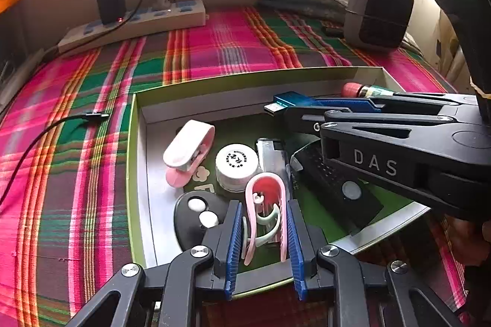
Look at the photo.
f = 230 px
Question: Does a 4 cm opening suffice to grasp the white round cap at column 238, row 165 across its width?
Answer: yep

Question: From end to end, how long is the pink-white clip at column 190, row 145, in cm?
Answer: 4.7 cm

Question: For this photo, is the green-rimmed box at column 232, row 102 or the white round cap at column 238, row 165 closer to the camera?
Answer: the white round cap

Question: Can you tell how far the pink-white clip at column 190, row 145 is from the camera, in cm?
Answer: 13.8 cm

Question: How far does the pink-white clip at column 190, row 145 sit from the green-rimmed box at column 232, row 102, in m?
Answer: 0.062 m

